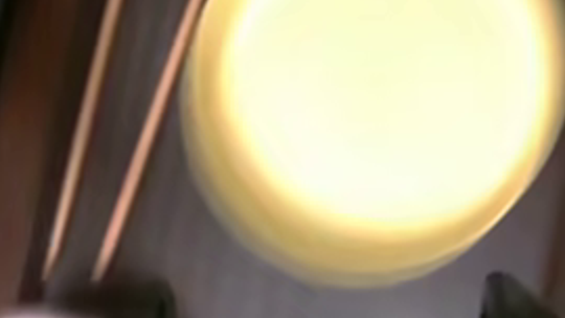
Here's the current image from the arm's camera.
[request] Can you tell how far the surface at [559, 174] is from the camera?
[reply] 0.297 metres
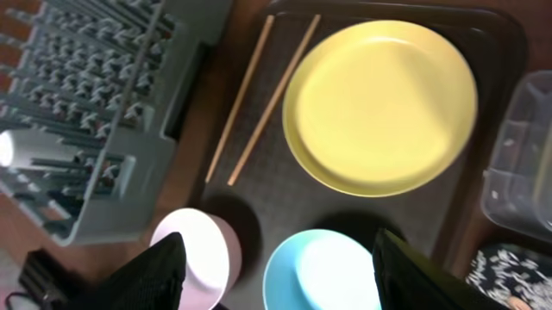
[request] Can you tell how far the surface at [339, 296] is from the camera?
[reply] 0.286 metres
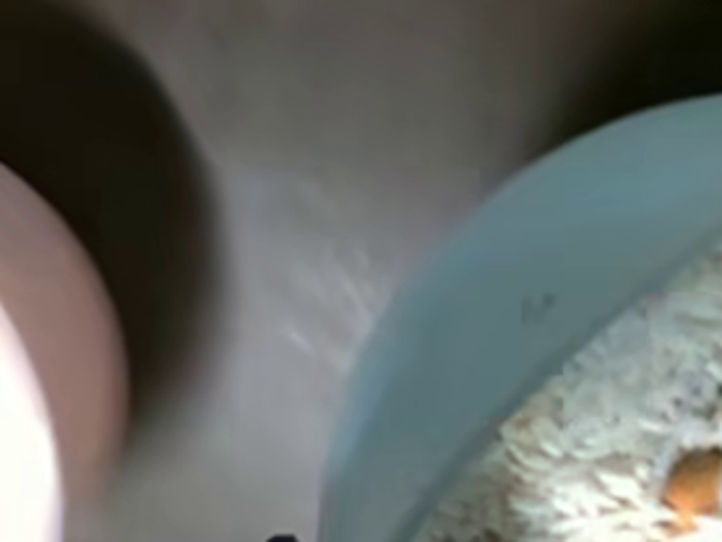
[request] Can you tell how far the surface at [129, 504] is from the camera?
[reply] 0.193 metres
